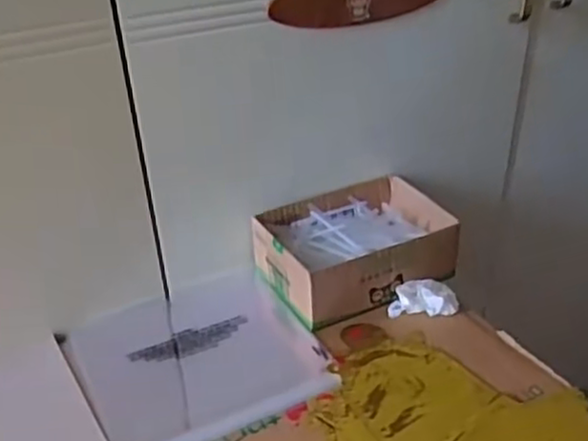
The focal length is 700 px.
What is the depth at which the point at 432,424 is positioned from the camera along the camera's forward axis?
22.50 inches

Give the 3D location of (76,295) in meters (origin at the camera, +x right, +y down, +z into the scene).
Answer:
(-0.211, 0.074, 0.699)

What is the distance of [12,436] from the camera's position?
2.090 ft

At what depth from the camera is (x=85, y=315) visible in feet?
2.288

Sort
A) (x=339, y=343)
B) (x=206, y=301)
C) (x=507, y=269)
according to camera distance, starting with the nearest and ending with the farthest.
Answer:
(x=339, y=343) → (x=206, y=301) → (x=507, y=269)

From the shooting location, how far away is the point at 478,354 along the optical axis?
0.645m

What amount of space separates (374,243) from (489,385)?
190 millimetres

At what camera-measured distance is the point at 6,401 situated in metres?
0.649

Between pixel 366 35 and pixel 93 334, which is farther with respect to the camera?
pixel 366 35

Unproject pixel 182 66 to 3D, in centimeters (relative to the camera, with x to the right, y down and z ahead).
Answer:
(-11.0, -15.3, 71.4)

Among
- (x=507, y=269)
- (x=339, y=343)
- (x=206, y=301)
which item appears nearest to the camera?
(x=339, y=343)

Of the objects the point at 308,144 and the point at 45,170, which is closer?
the point at 45,170

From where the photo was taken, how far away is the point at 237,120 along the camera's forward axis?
2.457ft

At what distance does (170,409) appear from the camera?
0.691 m

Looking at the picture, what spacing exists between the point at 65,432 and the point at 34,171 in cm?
24.4

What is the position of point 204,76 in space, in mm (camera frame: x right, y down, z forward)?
(-90, -145, 725)

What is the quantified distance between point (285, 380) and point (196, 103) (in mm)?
304

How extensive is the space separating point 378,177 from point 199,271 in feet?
0.764

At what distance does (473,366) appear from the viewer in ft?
2.090

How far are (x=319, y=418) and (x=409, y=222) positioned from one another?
0.904ft

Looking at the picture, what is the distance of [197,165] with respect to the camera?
738 mm

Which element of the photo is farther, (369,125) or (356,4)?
(369,125)

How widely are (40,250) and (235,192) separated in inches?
7.90
